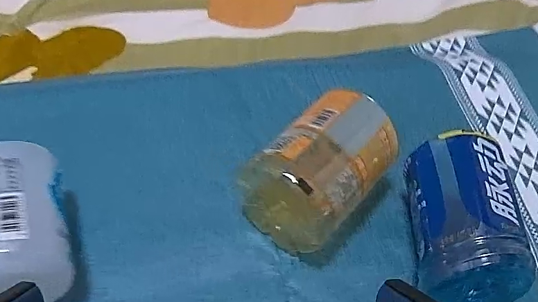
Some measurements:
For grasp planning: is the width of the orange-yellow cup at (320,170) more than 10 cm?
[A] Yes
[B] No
[B] No

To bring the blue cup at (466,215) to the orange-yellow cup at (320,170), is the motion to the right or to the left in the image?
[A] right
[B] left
[B] left

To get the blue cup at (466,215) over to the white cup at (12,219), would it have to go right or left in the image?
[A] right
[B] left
[B] left

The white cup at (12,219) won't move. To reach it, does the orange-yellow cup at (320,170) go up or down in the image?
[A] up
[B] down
[B] down

